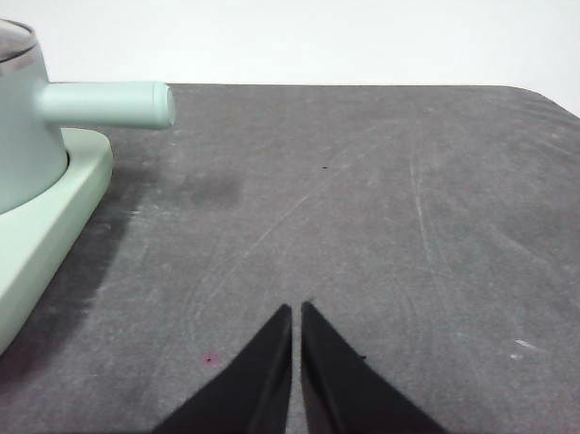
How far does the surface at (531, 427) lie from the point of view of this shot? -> 22 cm.
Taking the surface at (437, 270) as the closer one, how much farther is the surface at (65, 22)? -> 31 cm.
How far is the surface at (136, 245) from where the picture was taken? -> 34 cm.
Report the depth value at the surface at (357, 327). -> 27 cm.
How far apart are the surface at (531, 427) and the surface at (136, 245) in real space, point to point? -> 28 cm.
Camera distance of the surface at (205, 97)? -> 63 cm.
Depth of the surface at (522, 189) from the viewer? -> 43 cm.
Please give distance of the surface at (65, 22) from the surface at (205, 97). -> 23 cm.
